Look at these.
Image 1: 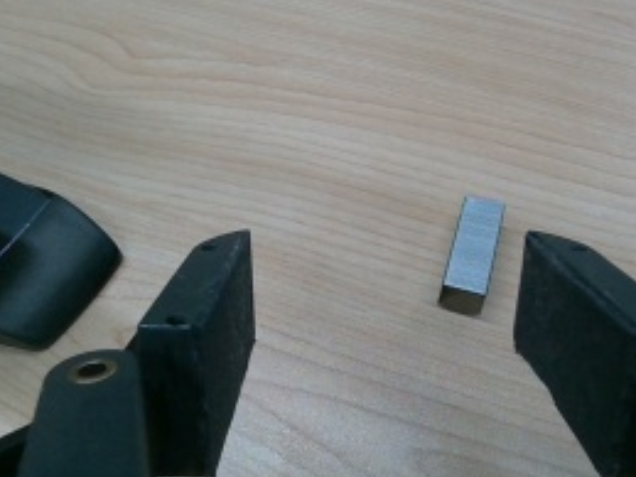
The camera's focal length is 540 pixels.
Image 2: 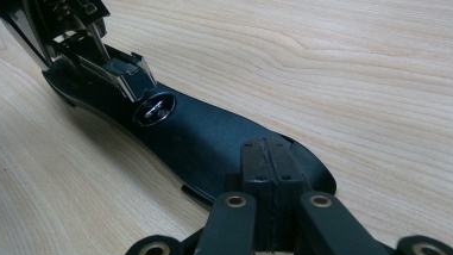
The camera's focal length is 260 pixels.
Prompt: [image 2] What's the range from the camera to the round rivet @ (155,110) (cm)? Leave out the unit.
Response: 15.3

